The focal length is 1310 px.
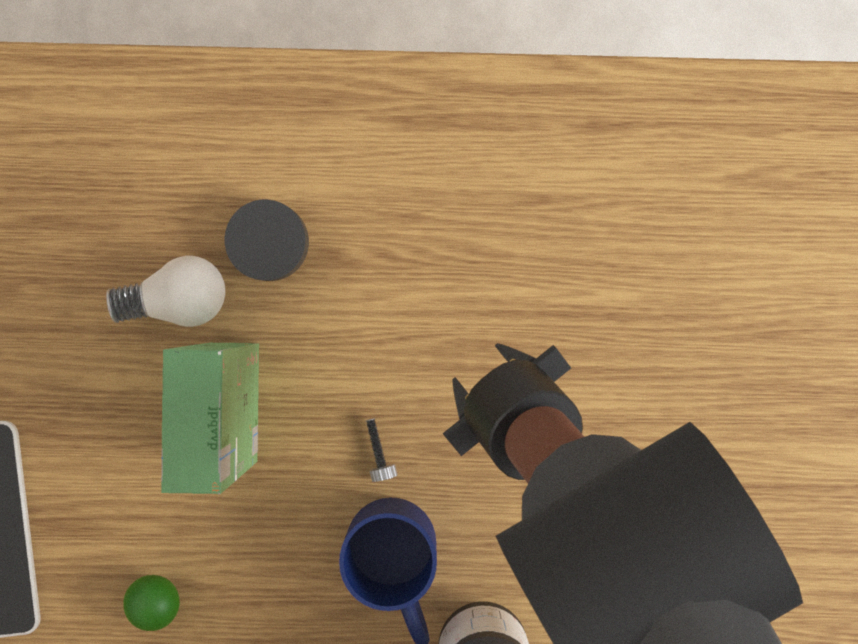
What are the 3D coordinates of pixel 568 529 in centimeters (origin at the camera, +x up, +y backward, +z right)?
(-9.5, -60.0, 6.4)

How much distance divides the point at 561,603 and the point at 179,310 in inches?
16.82

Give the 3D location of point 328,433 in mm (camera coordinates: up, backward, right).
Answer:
(-82, -962, -74)

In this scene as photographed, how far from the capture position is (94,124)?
0.960 metres

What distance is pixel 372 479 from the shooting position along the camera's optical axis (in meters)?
0.949

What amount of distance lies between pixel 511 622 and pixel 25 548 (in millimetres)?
356

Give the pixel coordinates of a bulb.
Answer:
(171, 294)

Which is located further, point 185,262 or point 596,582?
point 185,262

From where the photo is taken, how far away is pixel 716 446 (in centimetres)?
96.2

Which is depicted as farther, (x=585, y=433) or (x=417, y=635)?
(x=585, y=433)

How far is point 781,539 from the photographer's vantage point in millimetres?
963

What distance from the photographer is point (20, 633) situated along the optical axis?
0.955 meters

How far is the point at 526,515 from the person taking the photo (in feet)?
2.213

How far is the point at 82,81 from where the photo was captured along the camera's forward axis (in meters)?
0.959

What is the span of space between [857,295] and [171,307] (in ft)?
1.628

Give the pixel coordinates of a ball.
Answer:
(151,602)

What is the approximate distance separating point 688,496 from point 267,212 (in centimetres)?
44.3

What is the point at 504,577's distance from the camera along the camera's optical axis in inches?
37.91

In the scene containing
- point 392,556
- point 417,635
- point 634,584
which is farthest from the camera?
point 392,556
